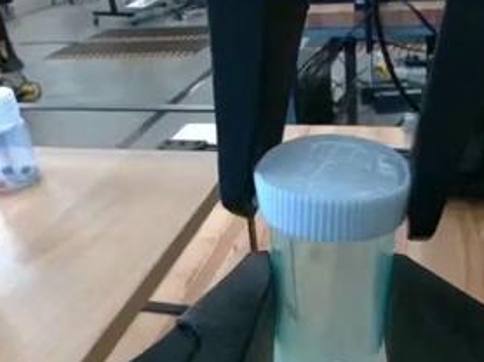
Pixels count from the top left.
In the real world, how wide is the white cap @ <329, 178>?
0.024 m

